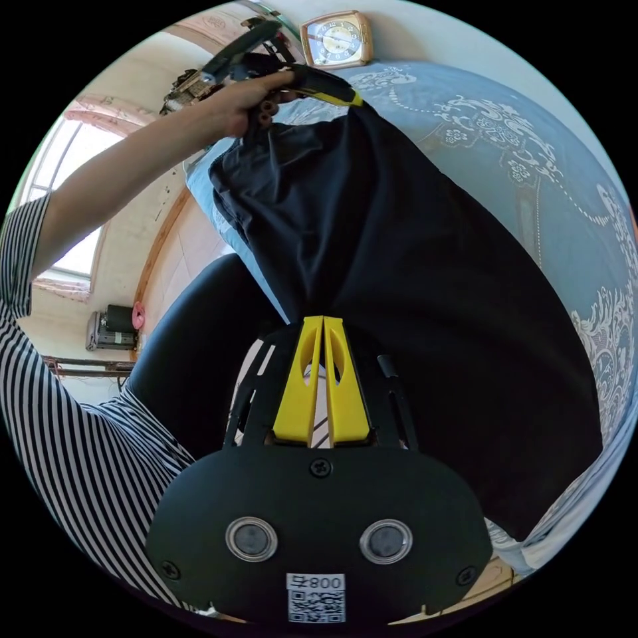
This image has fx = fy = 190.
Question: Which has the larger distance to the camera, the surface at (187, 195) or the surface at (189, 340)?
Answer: The surface at (187, 195).

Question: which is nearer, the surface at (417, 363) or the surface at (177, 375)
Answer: The surface at (417, 363).

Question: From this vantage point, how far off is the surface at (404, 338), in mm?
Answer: Approximately 181 mm.

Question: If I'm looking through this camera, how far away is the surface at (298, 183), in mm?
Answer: Approximately 278 mm.

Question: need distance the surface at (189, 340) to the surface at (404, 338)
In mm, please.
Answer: Approximately 339 mm.

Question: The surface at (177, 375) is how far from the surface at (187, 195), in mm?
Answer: Approximately 3313 mm.

